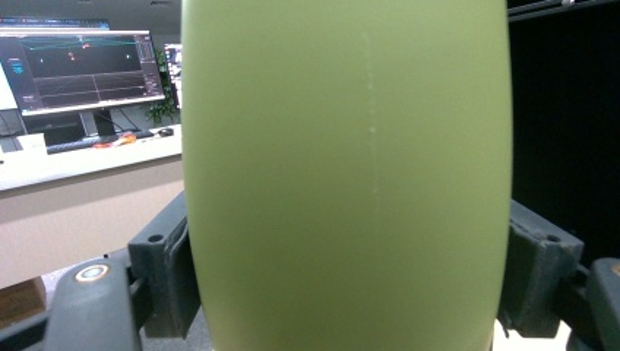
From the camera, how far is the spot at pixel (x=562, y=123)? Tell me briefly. Maybe 33.4 inches.
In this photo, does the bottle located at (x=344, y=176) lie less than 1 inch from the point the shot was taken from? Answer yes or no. No.
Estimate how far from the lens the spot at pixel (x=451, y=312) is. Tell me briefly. 2.4 inches, roughly.
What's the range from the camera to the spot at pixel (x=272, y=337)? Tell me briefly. Roughly 2.5 inches.
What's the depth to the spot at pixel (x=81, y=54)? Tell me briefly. That's 56.2 inches.
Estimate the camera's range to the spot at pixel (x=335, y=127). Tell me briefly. Around 2.0 inches.
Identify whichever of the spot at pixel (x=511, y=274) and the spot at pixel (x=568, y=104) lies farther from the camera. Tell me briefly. The spot at pixel (x=568, y=104).
